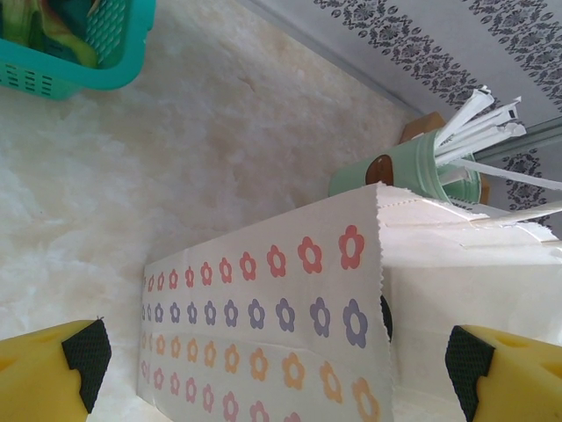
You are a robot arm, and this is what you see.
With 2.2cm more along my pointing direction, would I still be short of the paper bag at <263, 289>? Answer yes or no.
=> Yes.
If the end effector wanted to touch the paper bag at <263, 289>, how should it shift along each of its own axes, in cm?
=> Left: 0.6cm, down: 2.7cm, forward: 5.6cm.
